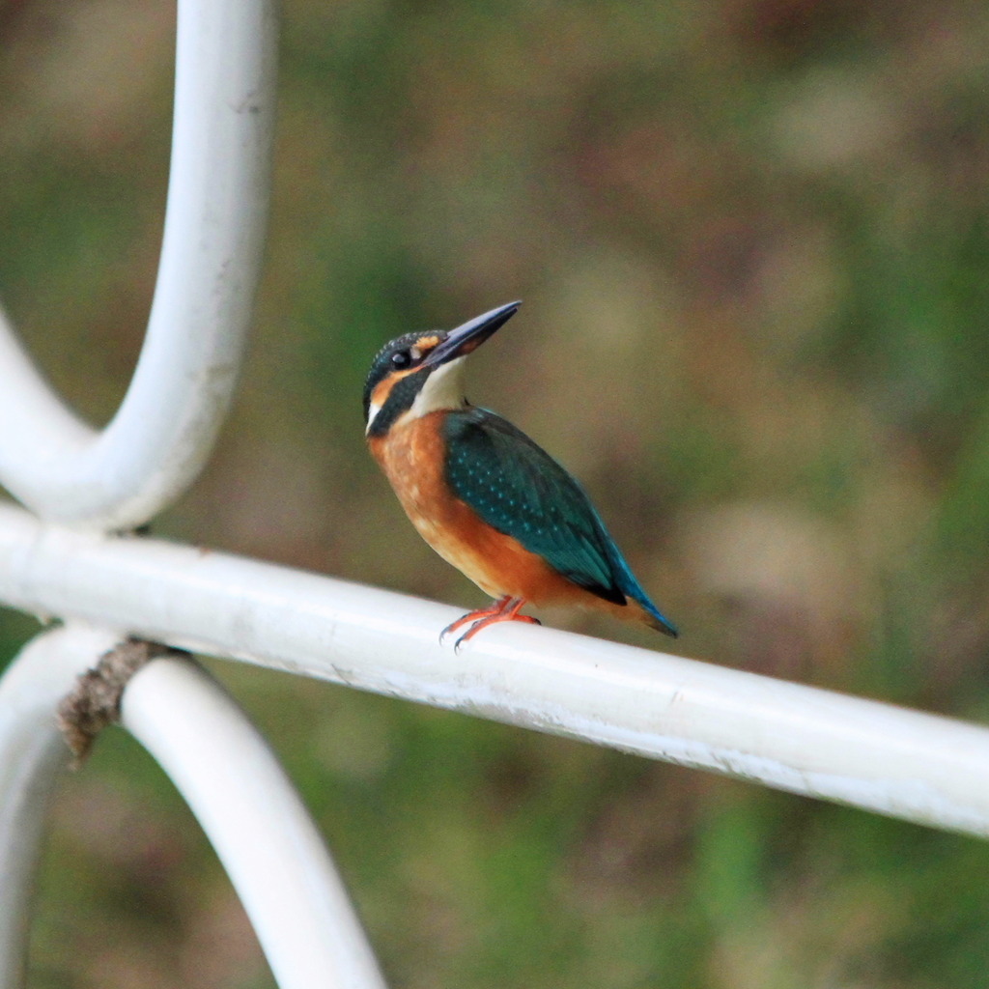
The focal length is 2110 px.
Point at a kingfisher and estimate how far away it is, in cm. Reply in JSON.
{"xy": [489, 489], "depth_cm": 62.2}
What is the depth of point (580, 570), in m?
0.623
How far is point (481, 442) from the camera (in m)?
0.624
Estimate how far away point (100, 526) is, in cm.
56.4
